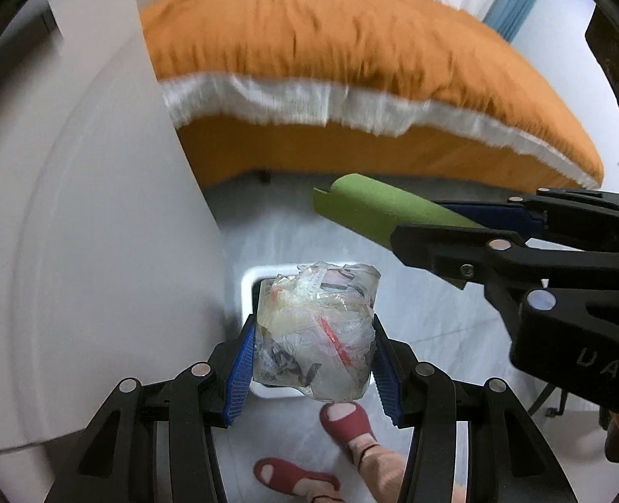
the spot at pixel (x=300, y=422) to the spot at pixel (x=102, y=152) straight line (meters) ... 0.699
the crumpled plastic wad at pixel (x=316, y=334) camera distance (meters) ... 0.085
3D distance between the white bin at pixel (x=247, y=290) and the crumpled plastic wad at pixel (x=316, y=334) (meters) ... 0.325
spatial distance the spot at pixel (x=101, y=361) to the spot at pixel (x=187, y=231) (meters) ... 0.265
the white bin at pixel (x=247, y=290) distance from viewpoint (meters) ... 0.392
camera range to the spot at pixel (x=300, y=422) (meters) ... 0.572
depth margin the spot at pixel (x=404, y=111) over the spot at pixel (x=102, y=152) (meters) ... 0.302
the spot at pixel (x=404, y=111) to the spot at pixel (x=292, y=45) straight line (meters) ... 0.250
